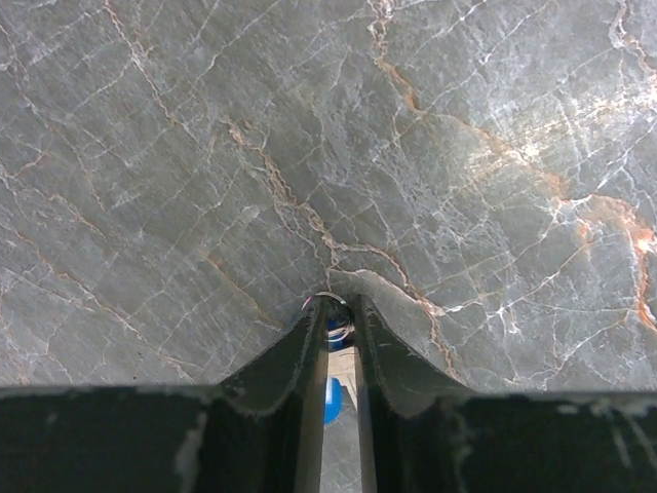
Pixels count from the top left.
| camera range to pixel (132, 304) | 168 mm. |
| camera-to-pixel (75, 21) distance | 128 mm. |
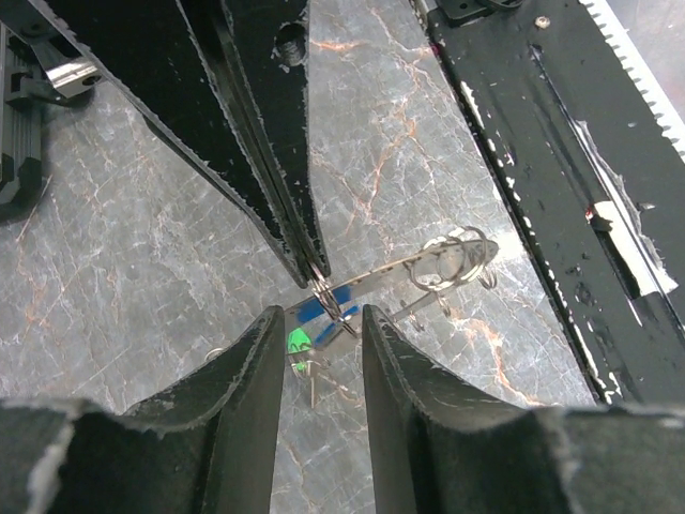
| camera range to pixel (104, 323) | 377 mm. |
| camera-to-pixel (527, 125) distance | 358 mm. |
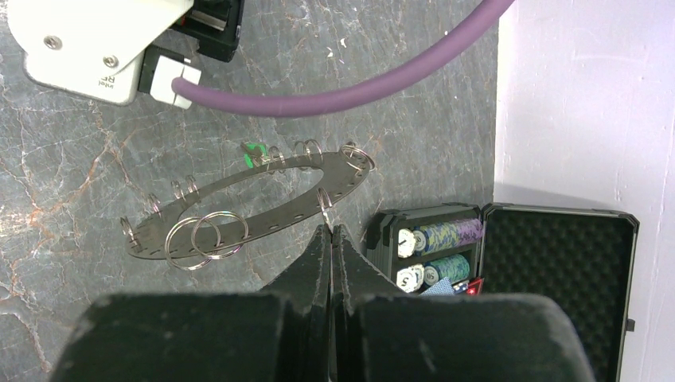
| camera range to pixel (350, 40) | 421 mm. |
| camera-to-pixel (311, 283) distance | 84 mm. |
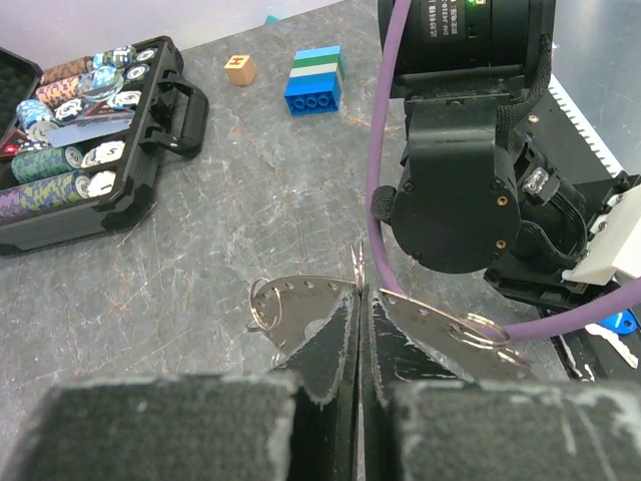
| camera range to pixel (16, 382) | 460 mm. |
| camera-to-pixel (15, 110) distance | 673 mm. |
